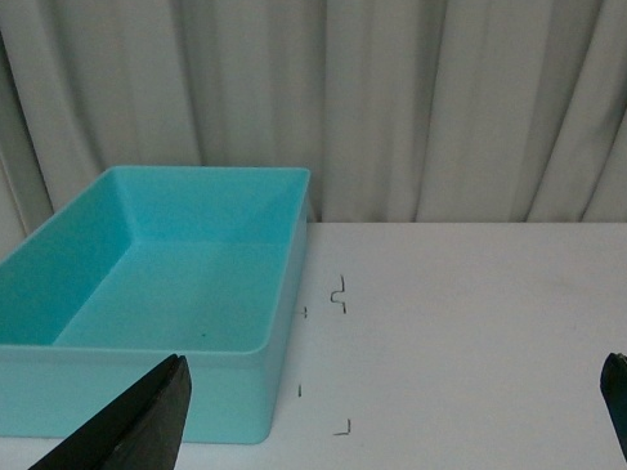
For this image, is the camera closer to point (234, 442) or not, when compared with point (128, 448)? Return a boolean.
False
Which one is farther, camera-wise: point (343, 350) or point (130, 148)?
point (130, 148)
dist point (504, 66) to point (130, 148) (mm)? Leave out the unit.
431
How far does point (101, 186) lie from the point of view of this shot (mm)? Leave out the unit.
587
dist point (101, 186) to point (343, 350) (mm)? Leave out the unit.
331
Between point (220, 27) and point (128, 448), what's the distance (mm)? Leave out the unit.
537
